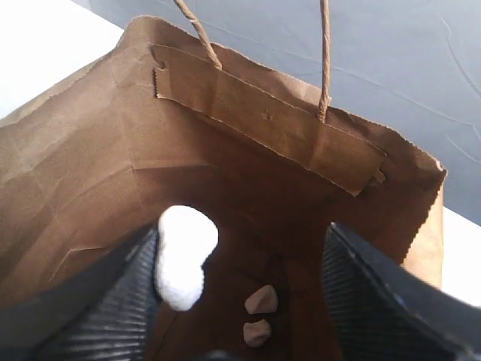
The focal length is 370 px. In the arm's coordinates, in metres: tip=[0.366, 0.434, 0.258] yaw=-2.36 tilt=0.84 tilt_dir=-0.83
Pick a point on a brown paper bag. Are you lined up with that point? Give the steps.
Brown paper bag: at (167, 122)
Where the gripper would land, going straight down: (221, 330)
Gap right in the image ≈ -0.049 m
Gap up in the image ≈ 0.135 m
Image right, in the arm's axes = (cos(yaw), sin(yaw)) = (cos(-2.36), sin(-2.36)) = (-0.710, -0.704)
Image up, in the arm's axes = (-sin(yaw), cos(yaw)) = (0.704, -0.710)
Move = gap right × image right + gap up × image up = -0.049 × (-0.710, -0.704) + 0.135 × (0.704, -0.710) = (0.130, -0.061) m
Goal = tip + move = (0.366, 0.434) + (0.130, -0.061) = (0.496, 0.373) m
Length of the move = √(0.130² + (-0.061)²) = 0.144 m
Lined up (within 0.02 m)? 0.144 ≥ 0.02, so no
